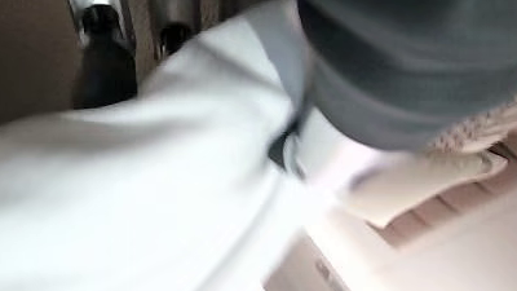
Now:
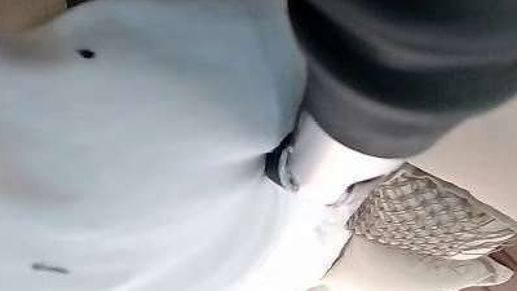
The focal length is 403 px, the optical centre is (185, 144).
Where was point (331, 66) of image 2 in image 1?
on the gripper
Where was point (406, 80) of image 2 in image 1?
on the gripper
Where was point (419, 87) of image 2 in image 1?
on the gripper
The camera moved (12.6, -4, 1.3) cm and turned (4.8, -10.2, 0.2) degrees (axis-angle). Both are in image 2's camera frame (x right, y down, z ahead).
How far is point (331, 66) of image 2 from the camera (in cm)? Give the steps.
Same point in image 1: it moves with the camera, so can't triangulate
Depth ≈ 8.6 cm
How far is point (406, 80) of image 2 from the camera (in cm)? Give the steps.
Same point in image 1: it moves with the camera, so can't triangulate
Depth ≈ 8.1 cm
